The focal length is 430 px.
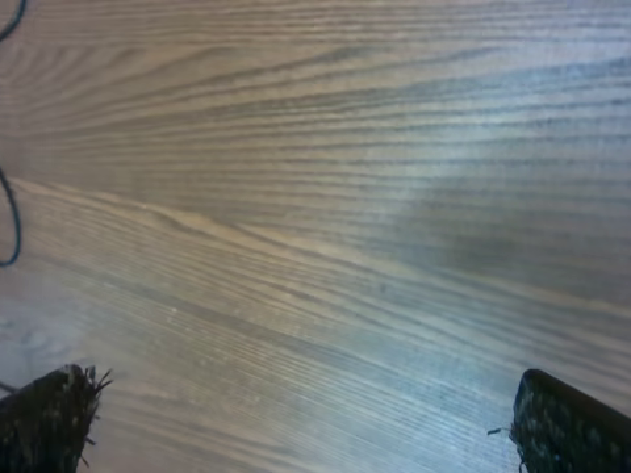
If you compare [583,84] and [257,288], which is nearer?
[583,84]

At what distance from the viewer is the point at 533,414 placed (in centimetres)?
8.8

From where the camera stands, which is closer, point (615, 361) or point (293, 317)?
point (615, 361)

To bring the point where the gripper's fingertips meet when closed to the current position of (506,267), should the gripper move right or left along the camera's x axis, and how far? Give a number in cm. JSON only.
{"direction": "right", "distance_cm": 10.5}

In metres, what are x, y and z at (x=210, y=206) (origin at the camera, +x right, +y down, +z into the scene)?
(-0.078, -0.022, 0.316)

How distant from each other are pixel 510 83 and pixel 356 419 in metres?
0.23

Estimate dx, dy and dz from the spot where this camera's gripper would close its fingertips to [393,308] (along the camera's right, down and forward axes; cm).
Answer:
(5.0, 1.0, 17.0)

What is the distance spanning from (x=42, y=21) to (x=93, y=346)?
0.30 metres

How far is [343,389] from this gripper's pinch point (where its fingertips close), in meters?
0.21

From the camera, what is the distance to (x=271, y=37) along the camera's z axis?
27.2cm

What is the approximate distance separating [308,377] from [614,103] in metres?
0.24

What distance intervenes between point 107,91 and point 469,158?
0.29 meters

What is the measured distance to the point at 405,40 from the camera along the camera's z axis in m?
0.24

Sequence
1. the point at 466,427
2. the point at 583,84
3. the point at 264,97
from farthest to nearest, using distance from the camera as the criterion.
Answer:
the point at 264,97 > the point at 466,427 > the point at 583,84

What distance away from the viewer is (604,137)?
203mm

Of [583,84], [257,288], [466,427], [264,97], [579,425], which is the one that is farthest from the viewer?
[257,288]

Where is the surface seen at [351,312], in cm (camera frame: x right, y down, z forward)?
(2.3, 4.9, 27.8)

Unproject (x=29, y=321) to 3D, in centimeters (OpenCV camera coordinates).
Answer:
(-30.8, 9.1, 45.1)

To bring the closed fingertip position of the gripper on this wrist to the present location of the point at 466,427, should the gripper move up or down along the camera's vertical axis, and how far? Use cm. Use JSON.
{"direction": "down", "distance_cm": 8.1}

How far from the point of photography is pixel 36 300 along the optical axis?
1.442 ft

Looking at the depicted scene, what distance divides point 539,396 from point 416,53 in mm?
200

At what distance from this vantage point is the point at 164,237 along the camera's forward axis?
0.34 metres

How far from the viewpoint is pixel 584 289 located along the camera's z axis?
0.713ft

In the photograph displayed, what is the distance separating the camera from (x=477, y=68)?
0.730 ft

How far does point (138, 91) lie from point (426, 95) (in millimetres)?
223

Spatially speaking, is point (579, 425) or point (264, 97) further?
point (264, 97)

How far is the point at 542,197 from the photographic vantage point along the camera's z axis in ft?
0.72
